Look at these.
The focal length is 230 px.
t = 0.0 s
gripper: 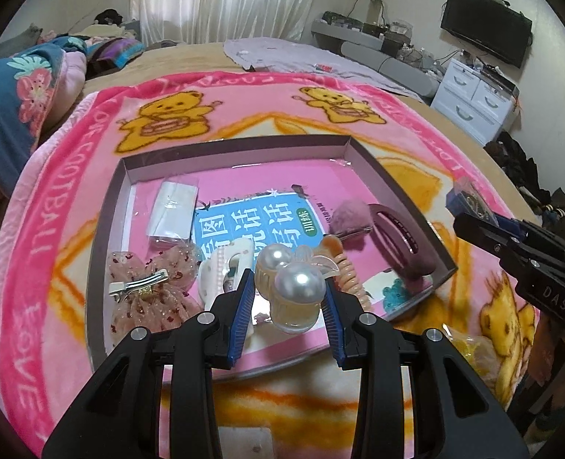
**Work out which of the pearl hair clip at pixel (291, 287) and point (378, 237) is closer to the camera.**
The closer one is the pearl hair clip at pixel (291, 287).

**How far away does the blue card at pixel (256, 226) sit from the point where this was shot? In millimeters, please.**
210 mm or so.

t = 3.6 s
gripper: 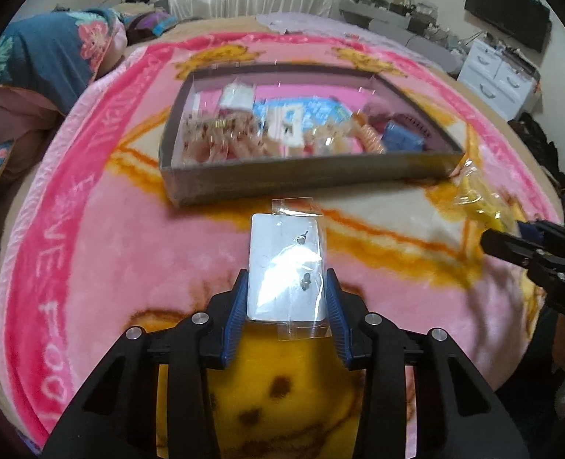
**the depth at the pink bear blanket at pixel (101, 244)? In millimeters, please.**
139 mm or so.

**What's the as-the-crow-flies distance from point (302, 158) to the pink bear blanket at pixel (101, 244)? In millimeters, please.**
Best guess: 171 mm.

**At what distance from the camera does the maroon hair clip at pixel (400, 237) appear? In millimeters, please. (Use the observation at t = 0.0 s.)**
About 201 mm from the camera.

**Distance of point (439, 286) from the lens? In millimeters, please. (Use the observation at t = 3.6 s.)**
Point (439, 286) sits about 135 mm away.

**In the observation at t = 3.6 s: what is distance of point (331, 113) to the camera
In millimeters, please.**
Its depth is about 247 mm.

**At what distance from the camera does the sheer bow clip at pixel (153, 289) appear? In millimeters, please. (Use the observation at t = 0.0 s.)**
Maybe 132 mm.

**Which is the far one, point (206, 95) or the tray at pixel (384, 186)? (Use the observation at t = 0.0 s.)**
The farther one is point (206, 95).

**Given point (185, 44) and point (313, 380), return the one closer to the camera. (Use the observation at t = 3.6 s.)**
Pretty sure it's point (313, 380).

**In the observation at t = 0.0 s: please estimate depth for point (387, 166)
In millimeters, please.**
Roughly 320 mm from the viewpoint.

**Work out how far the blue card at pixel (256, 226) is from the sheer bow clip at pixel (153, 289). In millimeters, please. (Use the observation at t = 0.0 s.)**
109 mm or so.

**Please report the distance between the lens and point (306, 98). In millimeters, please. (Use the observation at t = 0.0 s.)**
It's 448 mm away.

